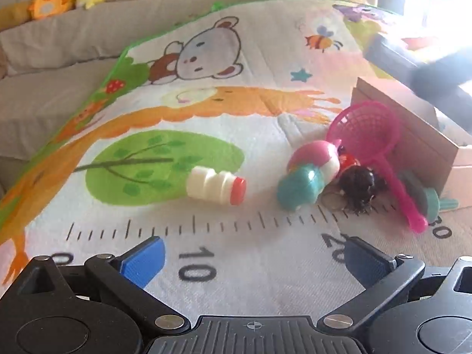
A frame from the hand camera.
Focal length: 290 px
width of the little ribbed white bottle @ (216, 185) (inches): 0.9
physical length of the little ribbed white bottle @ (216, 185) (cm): 4.6
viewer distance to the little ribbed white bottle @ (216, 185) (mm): 209
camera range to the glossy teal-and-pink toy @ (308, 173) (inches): 8.0
